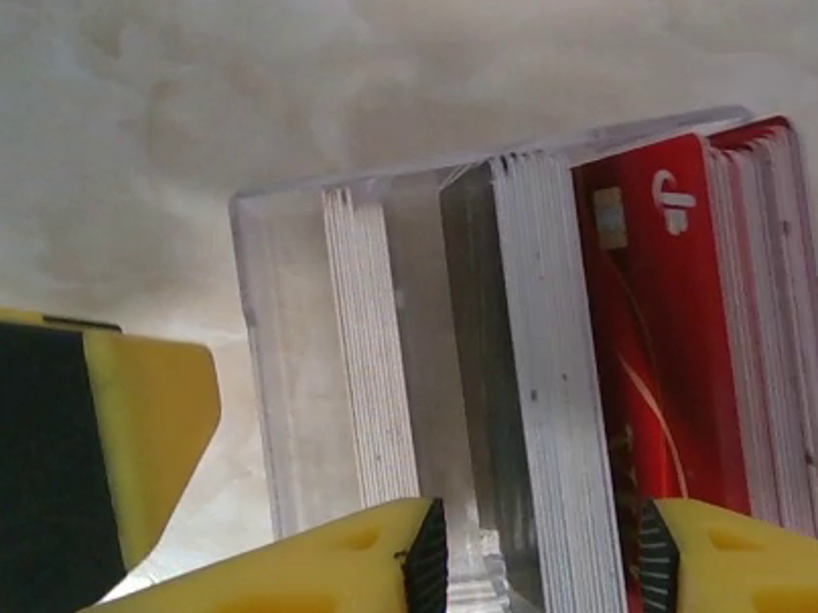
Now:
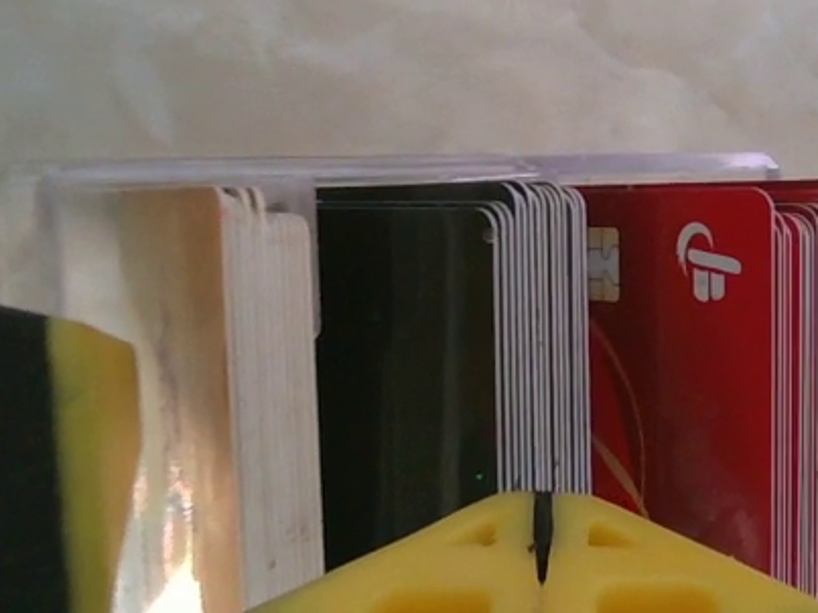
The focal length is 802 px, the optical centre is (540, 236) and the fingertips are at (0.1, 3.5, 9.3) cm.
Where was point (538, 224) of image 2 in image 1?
[530, 183]
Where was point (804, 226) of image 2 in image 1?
[744, 158]
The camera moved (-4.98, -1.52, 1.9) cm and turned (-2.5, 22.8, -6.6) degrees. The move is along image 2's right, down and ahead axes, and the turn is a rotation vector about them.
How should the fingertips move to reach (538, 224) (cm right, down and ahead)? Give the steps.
In image 1: (530, 183)
Lens distortion: small
With the camera's turn undone = (530, 183) rotated by (2.5, -22.8, 6.6) degrees = (200, 120)
Shift in x = 200 - 538 = -338 px
Pixels from centre = 200 - 540 = -340 px
Depth = (focal length · move right - pixels from centre · move ahead) / shift = (802 · (-4.98) - (-340) · 1.9) / (-338) = (-3993.96 - (-646)) / (-338) = -3347.96 / (-338) = 9.9 cm
Right of the camera = (x - centre x) · depth / focal length = (538 - 540) · 9.9 / 802 = 0.0 cm
Down from the camera = (y - centre y) · depth / focal length = (224 - 236) · 9.9 / 802 = -0.1 cm
Offset = (right, down, depth) - fingertips = (0.0, -0.1, 9.9) - (0.1, 3.5, 9.3) = (-0.1, -3.6, 0.6) cm
Between the fingers? no
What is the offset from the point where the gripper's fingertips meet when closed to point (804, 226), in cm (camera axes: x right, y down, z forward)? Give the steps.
In image 1: (744, 158)
Lens distortion: small
With the camera's turn undone = (744, 158) rotated by (2.5, -22.8, 6.6) degrees = (430, 129)
Shift in x = 430 - 804 = -374 px
Pixels from centre = 430 - 540 = -110 px
Depth = (focal length · move right - pixels from centre · move ahead) / shift = (802 · (-4.98) - (-110) · 1.9) / (-374) = (-3993.96 - (-209)) / (-374) = -3784.96 / (-374) = 10.1 cm
Right of the camera = (x - centre x) · depth / focal length = (804 - 540) · 10.1 / 802 = 3.3 cm
Down from the camera = (y - centre y) · depth / focal length = (226 - 236) · 10.1 / 802 = -0.1 cm
Offset = (right, down, depth) - fingertips = (3.3, -0.1, 10.1) - (0.1, 3.5, 9.3) = (3.2, -3.6, 0.8) cm
Between the fingers? no
